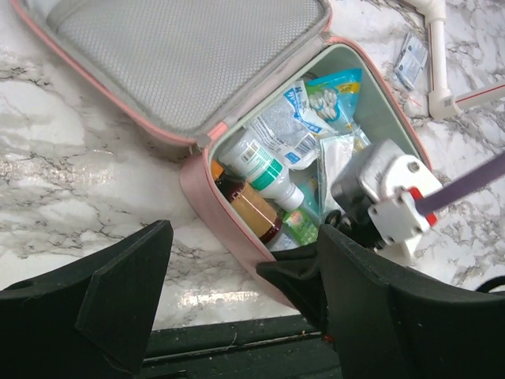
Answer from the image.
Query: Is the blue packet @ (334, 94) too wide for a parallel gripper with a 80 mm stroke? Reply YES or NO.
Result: NO.
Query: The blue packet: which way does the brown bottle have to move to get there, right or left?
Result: Right.
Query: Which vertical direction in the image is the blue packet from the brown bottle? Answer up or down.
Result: Up.
